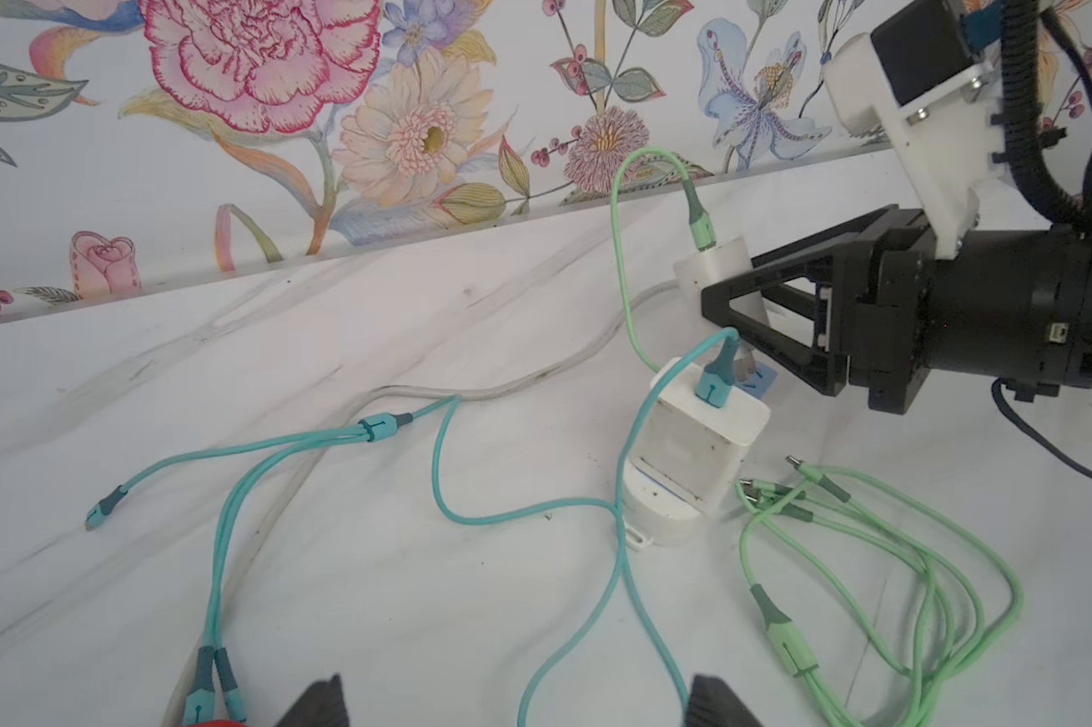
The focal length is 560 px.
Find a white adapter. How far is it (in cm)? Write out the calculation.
Location: (691, 443)
Opposite edges: (637, 439), (729, 490)
Size in the image = √((729 - 637)² + (490 - 439)²) = 105 px
True size ≈ 5.0 cm
Distance from the camera = focal length × true size / size in the image = 560 × 5.0 / 105 = 26.7 cm
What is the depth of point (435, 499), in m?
0.33
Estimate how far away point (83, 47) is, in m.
0.36
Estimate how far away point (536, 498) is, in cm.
33.1
